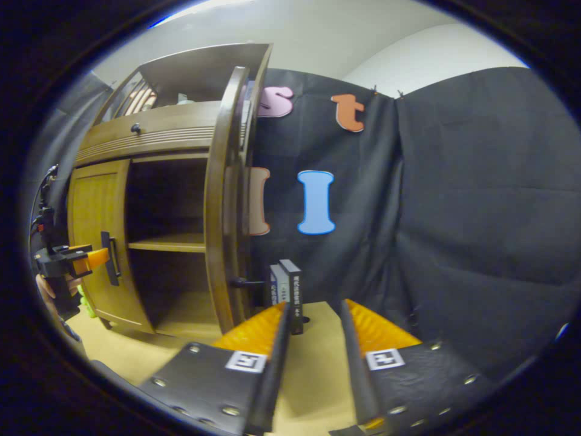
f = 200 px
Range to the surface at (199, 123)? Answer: The range from the camera to the surface at (199, 123) is 35.2 cm.
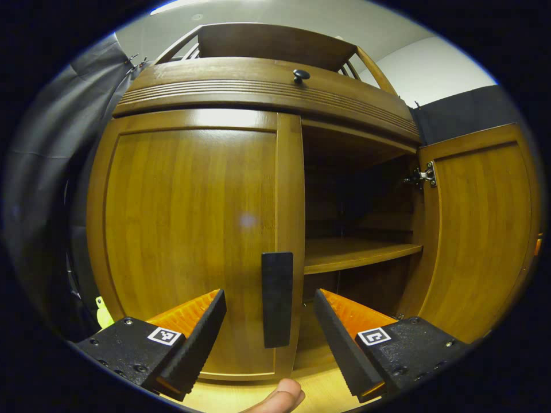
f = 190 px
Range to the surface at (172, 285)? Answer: The range from the camera to the surface at (172, 285) is 15.5 cm.
